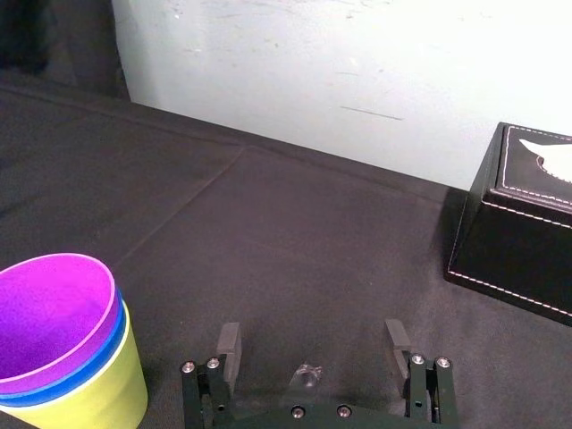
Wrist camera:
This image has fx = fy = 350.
- Checking: how far is the spot at pixel [188, 96] from the yellow-green wall at [103, 393] (millimeters)? Roughly is fine.
- around 835 millimetres
- How far off is the spot at pixel [188, 96] from whoever took this picture (millimeters)? Roughly is fine.
- around 878 millimetres
- what depth is the purple cup at [54, 308] at
Report lengths in millimeters. Roughly is fine.
- around 184 millimetres
- Guess how far the yellow-green wall at [103, 393] is from the lens. Report lengths in millimeters. Roughly is fine.
- around 159 millimetres
